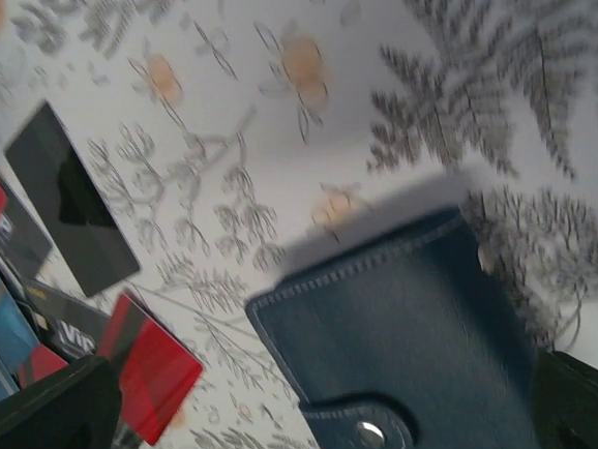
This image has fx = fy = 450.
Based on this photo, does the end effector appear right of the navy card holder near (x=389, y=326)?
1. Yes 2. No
2. No
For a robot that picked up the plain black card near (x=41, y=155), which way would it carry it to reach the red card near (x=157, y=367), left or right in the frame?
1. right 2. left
1. right
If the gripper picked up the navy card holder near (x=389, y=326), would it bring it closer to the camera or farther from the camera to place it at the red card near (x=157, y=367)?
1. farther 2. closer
1. farther
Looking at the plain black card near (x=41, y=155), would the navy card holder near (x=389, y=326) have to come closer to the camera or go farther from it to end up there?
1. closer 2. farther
2. farther
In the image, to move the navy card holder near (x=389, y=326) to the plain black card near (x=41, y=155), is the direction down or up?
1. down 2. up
2. up
